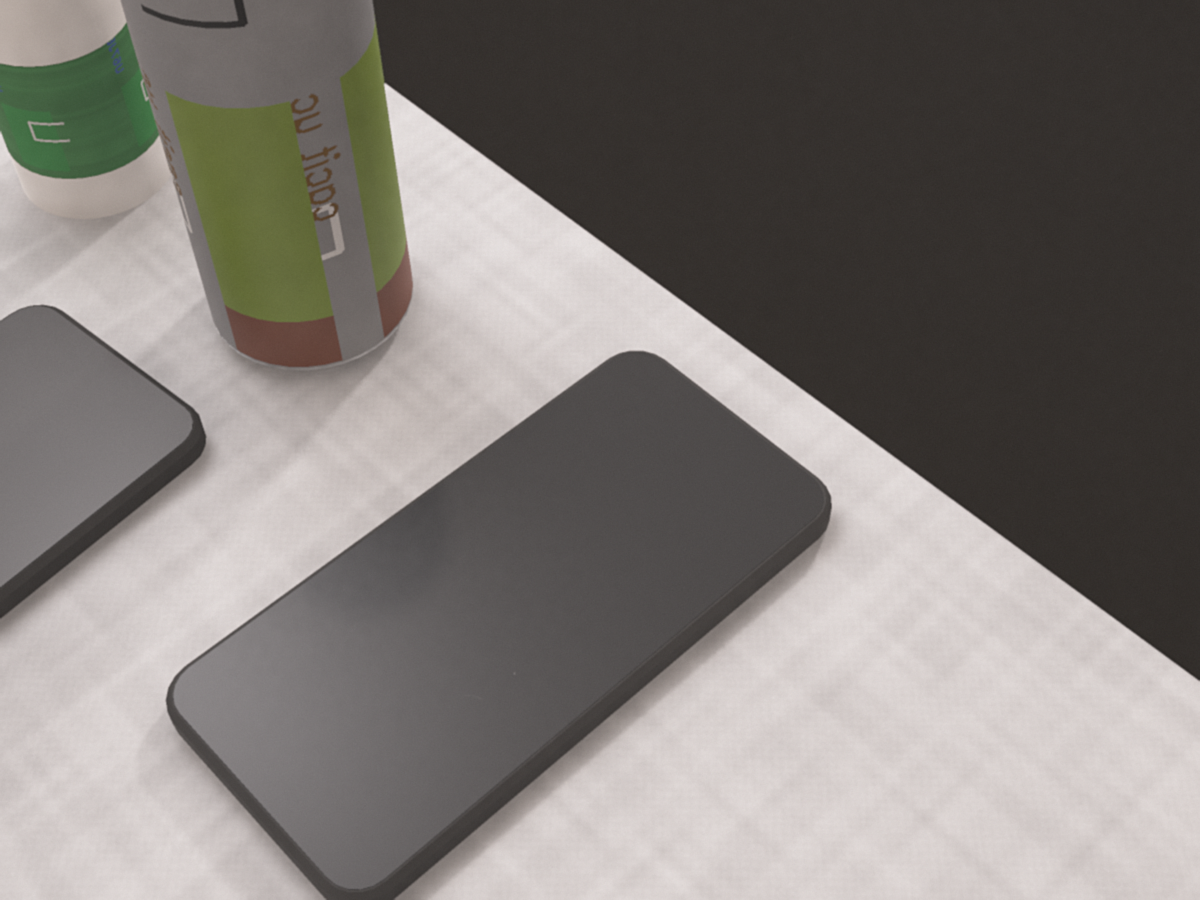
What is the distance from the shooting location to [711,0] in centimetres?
67.8

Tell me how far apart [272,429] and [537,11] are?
41.5 centimetres

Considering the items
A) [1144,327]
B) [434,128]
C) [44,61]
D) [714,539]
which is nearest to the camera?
[714,539]

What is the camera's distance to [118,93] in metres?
0.44

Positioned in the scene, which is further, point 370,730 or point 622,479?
point 622,479

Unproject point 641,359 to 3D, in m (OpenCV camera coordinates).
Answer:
(0.010, -0.023, 0.419)

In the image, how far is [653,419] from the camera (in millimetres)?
407

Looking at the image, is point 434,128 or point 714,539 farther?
point 434,128

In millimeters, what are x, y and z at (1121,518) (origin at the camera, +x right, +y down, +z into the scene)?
(209, 27, 672)

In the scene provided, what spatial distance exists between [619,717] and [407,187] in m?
0.18

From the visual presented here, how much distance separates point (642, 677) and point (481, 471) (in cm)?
6.7

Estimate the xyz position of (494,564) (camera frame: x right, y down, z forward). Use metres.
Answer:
(-0.024, 0.026, 0.382)

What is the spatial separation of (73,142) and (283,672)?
0.17 m

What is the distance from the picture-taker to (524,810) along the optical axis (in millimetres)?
353

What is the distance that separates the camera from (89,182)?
454mm

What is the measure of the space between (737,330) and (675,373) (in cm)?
39.5

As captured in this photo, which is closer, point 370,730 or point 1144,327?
point 370,730

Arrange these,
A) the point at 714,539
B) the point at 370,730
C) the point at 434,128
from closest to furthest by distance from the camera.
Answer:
1. the point at 370,730
2. the point at 714,539
3. the point at 434,128

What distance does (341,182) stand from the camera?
382mm

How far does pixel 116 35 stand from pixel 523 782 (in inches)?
8.70

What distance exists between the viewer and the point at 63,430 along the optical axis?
408 millimetres

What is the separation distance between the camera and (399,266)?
42.1 cm

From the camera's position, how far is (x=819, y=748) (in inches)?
14.23
